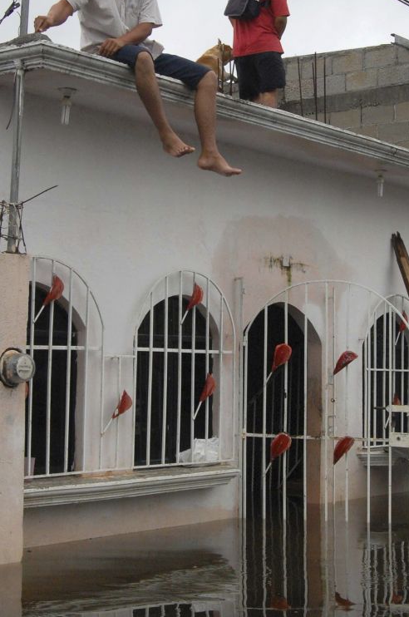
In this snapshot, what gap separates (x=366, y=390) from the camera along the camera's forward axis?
10007 mm

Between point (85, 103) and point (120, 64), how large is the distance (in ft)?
2.17

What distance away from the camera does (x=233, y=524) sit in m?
8.70

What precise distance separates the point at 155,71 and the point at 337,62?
7.68 metres

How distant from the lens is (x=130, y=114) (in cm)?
779

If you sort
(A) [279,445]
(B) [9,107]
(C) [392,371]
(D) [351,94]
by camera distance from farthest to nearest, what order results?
1. (D) [351,94]
2. (C) [392,371]
3. (A) [279,445]
4. (B) [9,107]

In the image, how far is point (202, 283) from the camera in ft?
28.2

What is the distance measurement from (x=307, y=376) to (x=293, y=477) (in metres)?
1.83

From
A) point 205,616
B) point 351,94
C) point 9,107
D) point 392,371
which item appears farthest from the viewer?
point 351,94

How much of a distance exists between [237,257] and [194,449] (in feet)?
5.56

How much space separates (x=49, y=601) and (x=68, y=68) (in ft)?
10.5

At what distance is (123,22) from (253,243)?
8.11ft

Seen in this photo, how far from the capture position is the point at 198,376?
8805 mm

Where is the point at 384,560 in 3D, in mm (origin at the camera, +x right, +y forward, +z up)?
(1266, 7429, -1769)

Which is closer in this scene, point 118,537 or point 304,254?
point 118,537

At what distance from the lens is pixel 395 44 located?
1429cm

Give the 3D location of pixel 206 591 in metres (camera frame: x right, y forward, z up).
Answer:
(0.01, 6.26, -1.67)

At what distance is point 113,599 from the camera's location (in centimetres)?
592

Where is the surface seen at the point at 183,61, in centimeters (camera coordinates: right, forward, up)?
(-15, 743, 172)

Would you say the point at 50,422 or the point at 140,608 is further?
the point at 50,422

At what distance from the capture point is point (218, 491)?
8.69m

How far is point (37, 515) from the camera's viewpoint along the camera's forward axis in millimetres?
7177

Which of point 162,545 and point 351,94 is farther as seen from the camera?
point 351,94
